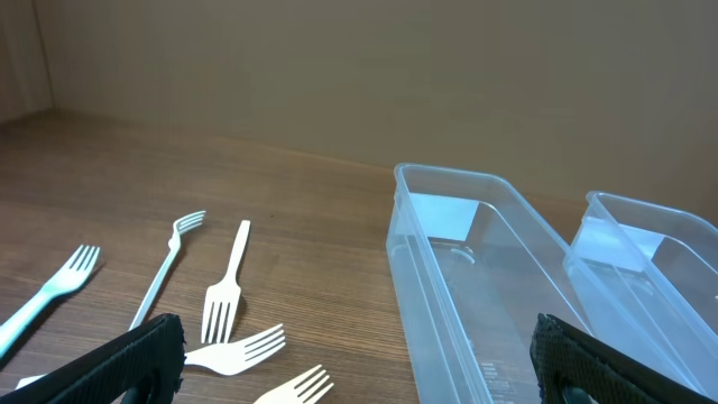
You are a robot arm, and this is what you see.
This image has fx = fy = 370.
Input: To back away from the pale utensil near (222, 292), should the gripper move toward the left or right side of the image? Answer in JSON.
Output: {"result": "right"}
Input: Which way in the image would the long fork near (68, 279) need to slide to cover the pale utensil near (222, 292), right or left? Answer in JSON.
Output: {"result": "right"}
